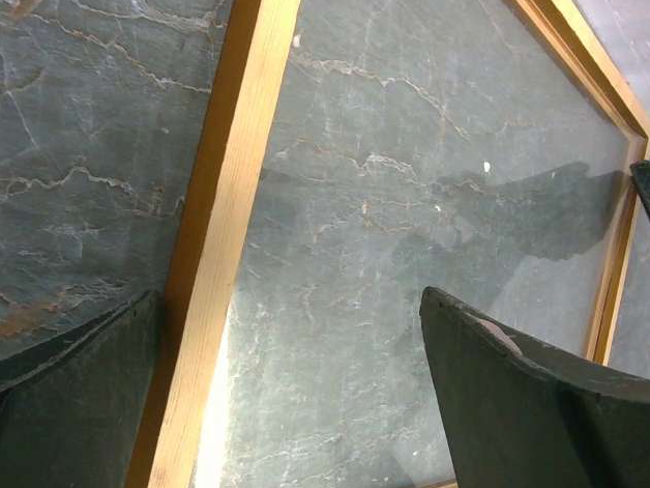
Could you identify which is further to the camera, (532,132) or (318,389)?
(532,132)

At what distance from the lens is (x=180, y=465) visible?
147mm

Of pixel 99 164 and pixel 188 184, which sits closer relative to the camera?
pixel 99 164

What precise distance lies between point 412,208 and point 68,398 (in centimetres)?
18.7

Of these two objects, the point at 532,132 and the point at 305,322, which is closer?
the point at 305,322

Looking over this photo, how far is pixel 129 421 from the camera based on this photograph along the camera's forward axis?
115 millimetres

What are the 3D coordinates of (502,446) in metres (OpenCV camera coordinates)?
(0.036, 0.041, 0.094)

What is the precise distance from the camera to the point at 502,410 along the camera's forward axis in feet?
0.306

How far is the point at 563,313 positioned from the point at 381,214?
259 millimetres

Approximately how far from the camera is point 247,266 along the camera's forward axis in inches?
6.82

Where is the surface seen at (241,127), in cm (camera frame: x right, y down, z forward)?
(-2.9, -3.9, 15.0)

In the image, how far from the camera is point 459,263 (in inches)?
10.79

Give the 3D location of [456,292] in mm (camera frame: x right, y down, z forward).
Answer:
(79, 29, 277)

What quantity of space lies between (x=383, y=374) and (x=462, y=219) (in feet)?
0.337

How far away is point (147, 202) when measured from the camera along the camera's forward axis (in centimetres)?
14.4

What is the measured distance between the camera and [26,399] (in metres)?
0.070

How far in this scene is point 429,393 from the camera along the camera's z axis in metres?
0.270

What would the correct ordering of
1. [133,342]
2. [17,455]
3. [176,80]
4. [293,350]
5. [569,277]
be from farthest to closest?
[569,277] > [293,350] > [176,80] > [133,342] > [17,455]

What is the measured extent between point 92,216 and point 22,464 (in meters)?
0.080

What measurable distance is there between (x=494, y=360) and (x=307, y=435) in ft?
0.441

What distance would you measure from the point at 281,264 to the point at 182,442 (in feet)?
0.246

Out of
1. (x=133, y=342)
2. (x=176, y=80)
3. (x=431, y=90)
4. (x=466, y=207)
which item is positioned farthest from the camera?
(x=466, y=207)

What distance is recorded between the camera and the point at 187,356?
0.145m
